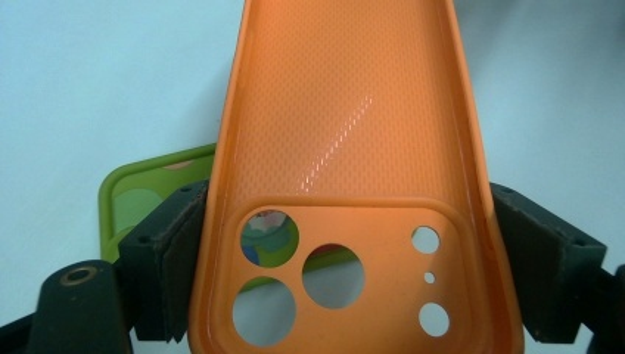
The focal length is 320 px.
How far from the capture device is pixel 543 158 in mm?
174

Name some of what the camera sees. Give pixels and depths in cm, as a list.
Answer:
- orange phone case (347, 148): 8.9 cm

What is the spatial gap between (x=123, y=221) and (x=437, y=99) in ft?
0.485

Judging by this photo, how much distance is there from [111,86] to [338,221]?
18.5 cm

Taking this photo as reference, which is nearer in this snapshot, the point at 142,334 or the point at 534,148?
the point at 142,334

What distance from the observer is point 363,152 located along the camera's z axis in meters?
0.088

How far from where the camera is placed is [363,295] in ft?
0.237

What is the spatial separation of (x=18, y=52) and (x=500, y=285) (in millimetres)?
286

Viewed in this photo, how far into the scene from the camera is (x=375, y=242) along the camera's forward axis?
3.04 inches

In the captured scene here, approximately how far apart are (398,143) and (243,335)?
11.3 cm

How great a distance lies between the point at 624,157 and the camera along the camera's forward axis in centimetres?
17.5

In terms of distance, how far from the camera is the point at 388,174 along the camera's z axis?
0.278ft

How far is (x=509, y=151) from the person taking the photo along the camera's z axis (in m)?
0.176

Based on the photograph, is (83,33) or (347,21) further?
(83,33)

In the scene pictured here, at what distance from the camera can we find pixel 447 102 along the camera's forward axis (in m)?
0.092

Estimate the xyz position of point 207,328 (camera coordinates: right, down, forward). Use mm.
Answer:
(-23, 34, 70)

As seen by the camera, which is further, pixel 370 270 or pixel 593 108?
pixel 593 108

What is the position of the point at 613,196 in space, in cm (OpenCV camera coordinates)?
(16.0, 1.1, 16.7)
